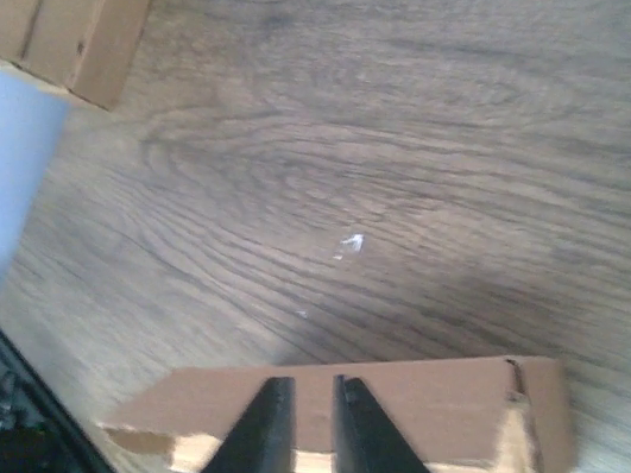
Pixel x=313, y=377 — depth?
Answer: Roughly 8.0 inches.
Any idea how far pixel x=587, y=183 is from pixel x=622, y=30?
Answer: Roughly 3.4 inches.
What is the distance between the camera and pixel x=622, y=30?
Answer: Roughly 9.8 inches.
